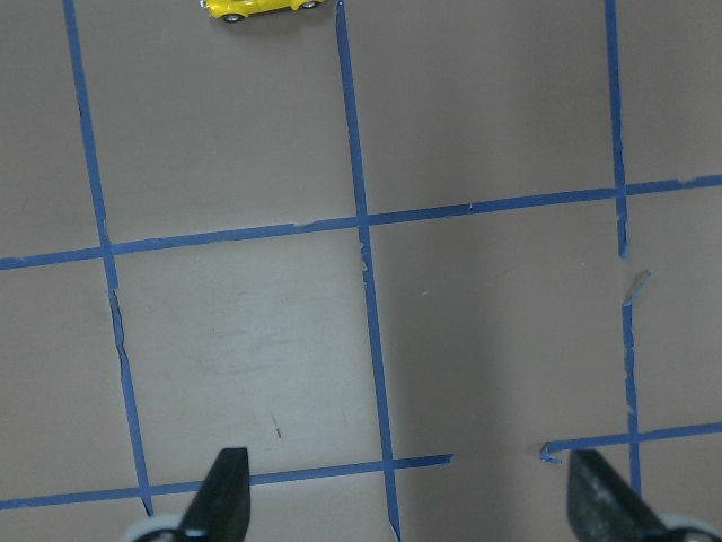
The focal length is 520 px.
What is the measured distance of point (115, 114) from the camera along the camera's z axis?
1.555 ft

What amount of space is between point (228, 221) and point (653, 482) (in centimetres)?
48.5

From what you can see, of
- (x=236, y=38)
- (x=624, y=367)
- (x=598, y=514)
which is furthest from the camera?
(x=624, y=367)

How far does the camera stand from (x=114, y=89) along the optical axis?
47.2 cm

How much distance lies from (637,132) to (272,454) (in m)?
0.46

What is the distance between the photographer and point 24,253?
0.49 meters

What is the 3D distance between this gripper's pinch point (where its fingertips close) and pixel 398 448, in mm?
367

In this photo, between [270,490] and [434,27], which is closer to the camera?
[434,27]

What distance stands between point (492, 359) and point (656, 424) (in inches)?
6.88

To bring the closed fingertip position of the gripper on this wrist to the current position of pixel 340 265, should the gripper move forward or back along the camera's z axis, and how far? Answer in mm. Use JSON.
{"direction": "forward", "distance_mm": 330}

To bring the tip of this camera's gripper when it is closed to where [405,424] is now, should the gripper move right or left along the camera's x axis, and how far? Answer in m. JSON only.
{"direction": "right", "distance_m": 0.028}

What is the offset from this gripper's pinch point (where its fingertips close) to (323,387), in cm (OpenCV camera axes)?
(-5.2, 5.3, 34.2)

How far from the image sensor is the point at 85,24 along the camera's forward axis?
18.34 inches

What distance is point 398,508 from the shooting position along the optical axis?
51.5cm

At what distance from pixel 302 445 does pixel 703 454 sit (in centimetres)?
39.4

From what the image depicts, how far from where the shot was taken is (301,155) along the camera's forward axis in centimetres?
47.9

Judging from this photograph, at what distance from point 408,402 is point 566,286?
0.611ft

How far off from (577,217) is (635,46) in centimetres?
16.1

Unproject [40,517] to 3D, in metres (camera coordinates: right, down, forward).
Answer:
(-0.320, 0.241, 0.513)

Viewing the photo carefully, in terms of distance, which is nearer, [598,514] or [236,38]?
[598,514]

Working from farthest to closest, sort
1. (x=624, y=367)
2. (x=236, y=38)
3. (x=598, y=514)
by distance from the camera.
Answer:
(x=624, y=367)
(x=236, y=38)
(x=598, y=514)

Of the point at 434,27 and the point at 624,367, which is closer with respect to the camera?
the point at 434,27

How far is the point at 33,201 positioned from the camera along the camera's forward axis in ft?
1.58

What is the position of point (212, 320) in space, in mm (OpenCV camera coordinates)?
(-143, 44, 494)

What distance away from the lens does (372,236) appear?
48.8 cm

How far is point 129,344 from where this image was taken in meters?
0.50

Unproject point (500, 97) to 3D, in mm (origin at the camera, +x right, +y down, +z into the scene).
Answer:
(124, -160, 476)
